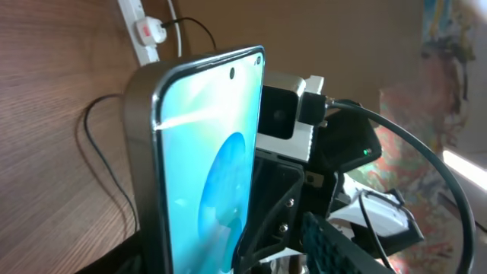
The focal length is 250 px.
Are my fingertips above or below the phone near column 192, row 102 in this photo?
below
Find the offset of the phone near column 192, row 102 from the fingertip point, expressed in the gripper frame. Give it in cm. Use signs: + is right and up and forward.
-1.2, +5.4, -1.3
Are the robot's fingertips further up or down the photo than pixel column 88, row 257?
up
